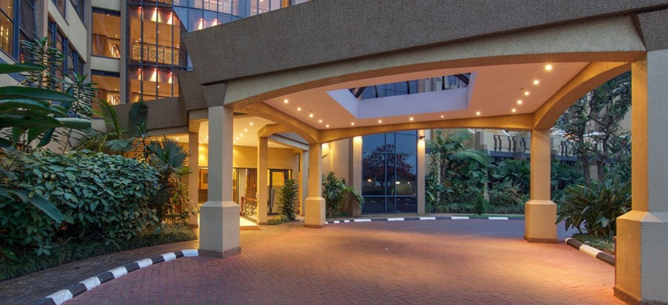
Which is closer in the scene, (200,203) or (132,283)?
(132,283)

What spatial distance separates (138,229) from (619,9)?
959cm

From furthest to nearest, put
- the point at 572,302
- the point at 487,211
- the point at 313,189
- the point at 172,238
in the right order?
1. the point at 487,211
2. the point at 313,189
3. the point at 172,238
4. the point at 572,302

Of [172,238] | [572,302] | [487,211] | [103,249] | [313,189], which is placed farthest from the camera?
[487,211]

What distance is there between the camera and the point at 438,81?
23.2 m

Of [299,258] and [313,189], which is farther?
[313,189]

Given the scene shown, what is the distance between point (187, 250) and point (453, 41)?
6.89 meters

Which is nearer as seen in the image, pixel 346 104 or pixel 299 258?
pixel 299 258

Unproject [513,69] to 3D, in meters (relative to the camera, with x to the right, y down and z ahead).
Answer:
(3.40, -1.56, 7.70)

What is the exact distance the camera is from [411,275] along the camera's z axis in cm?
661

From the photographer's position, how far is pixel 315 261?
7638 millimetres

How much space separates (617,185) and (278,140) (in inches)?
437

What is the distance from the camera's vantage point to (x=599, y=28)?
220 inches

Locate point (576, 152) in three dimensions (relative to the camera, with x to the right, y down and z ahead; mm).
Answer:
(12487, 101, 20881)

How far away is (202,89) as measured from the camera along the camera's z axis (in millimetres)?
8891

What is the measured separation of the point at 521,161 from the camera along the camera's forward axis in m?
25.8

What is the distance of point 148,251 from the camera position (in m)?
8.11

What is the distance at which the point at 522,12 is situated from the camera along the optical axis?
5.74m

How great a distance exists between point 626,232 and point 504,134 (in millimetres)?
28115

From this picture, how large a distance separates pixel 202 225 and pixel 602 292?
7.24m

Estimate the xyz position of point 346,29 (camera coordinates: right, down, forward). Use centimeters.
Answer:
(16, -214, 675)

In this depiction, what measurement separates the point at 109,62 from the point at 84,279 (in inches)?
661

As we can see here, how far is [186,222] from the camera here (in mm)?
11120
